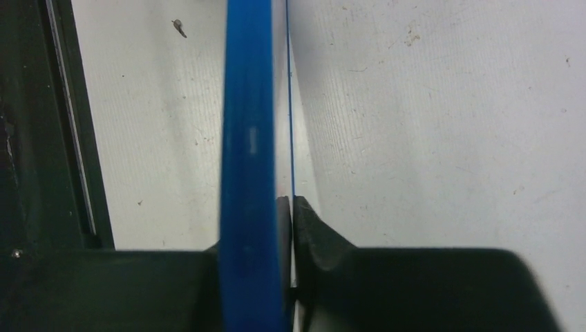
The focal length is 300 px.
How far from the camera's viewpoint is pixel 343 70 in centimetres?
30.7

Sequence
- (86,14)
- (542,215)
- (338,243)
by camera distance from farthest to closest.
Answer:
1. (86,14)
2. (542,215)
3. (338,243)

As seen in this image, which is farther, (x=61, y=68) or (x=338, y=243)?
(x=61, y=68)

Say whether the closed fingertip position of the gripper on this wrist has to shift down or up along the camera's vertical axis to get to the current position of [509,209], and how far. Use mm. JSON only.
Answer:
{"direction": "down", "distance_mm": 26}

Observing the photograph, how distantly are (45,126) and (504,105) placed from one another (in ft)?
1.606

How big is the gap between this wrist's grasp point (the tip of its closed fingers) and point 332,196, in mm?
168

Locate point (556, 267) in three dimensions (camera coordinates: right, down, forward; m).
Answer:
(0.267, 0.102, 0.297)

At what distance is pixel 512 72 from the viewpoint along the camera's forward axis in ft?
0.972

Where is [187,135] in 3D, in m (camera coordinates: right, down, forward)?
(-0.110, -0.032, 0.320)

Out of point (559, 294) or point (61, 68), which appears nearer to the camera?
point (559, 294)

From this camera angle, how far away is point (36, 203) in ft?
1.088

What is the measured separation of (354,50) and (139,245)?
1.013 feet

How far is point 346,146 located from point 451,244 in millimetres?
147

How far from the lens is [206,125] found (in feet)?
1.043

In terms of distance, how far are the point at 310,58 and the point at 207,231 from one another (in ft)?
0.694

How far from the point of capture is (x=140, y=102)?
0.322 metres

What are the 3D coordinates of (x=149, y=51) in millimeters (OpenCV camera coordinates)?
(-152, -123, 320)

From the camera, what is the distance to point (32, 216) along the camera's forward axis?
0.332 meters

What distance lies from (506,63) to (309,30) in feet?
0.657

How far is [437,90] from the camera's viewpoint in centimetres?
30.1

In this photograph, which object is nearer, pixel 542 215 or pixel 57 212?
pixel 542 215

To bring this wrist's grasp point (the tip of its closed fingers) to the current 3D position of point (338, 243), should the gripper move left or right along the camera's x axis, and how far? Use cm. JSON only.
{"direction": "right", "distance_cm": 1.7}

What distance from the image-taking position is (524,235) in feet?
0.980

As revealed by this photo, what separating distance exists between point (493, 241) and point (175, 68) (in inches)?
14.77

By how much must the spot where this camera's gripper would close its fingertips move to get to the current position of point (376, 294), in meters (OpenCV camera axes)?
(0.012, -0.005, -0.118)

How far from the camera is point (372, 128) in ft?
1.006

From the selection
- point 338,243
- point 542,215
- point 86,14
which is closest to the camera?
point 338,243
